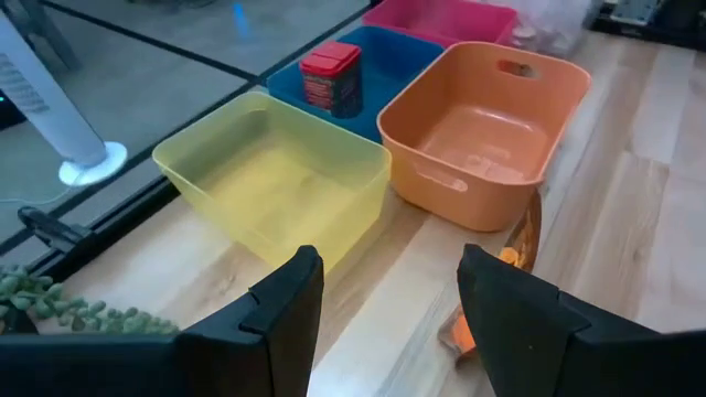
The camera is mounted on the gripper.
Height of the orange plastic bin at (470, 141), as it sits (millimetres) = 78
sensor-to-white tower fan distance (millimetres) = 1586
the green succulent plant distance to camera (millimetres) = 253
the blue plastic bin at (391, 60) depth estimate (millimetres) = 481
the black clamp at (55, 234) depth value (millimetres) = 314
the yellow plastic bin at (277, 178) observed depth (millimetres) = 384
